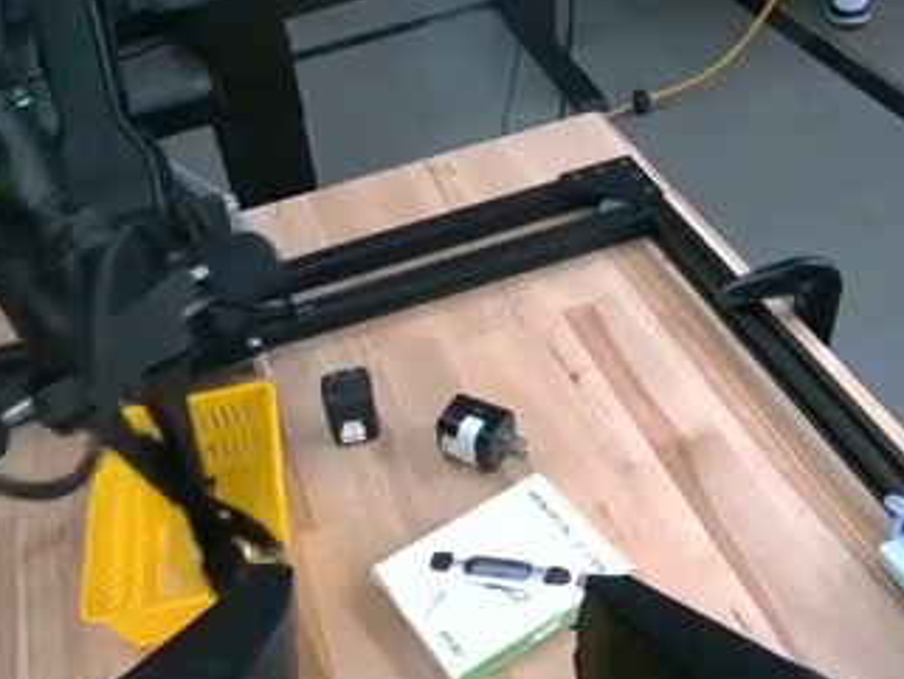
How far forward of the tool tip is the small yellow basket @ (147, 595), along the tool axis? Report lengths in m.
0.368

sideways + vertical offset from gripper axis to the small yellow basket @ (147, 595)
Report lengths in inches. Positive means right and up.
(-5.3, -8.3)

